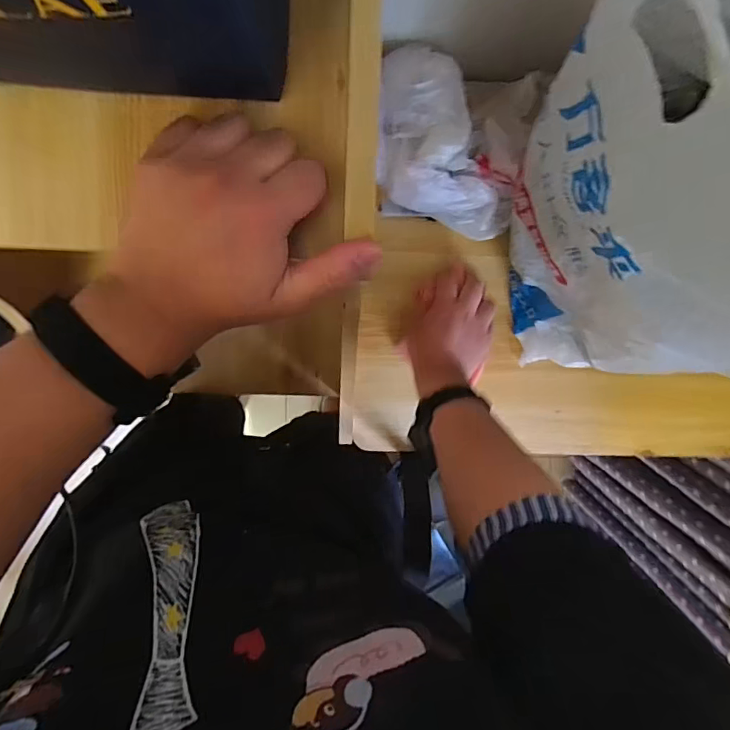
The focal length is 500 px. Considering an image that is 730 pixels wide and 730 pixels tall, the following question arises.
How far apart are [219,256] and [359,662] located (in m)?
0.215

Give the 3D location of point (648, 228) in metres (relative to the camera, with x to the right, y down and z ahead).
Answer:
(0.187, -0.090, 0.315)

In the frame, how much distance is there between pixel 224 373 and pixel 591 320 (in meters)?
0.545

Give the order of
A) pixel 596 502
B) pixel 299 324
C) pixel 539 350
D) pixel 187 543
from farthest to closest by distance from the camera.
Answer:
pixel 596 502, pixel 299 324, pixel 539 350, pixel 187 543

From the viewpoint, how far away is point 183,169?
25.3 cm

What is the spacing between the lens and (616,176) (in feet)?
1.088

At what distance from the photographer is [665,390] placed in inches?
29.92

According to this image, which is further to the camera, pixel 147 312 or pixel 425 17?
pixel 425 17

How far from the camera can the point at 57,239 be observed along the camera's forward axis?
11.73 inches

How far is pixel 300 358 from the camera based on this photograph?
2.850ft

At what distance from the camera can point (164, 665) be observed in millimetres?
241

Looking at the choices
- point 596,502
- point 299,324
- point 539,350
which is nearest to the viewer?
point 539,350

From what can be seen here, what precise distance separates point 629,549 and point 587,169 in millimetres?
1066

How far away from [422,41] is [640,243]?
13.40 inches

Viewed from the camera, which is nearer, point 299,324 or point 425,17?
point 425,17

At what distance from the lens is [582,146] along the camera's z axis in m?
0.369

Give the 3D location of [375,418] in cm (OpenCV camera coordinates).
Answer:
(1.6, 7.2, 69.8)

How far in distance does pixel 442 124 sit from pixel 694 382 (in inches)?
21.09

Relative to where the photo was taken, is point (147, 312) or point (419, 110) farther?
point (419, 110)

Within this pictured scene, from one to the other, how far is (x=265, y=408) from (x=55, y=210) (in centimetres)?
115.4

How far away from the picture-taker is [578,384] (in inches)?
34.67

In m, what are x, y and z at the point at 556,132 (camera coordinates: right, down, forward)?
(0.162, -0.196, 0.400)

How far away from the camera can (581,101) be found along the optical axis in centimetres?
35.9
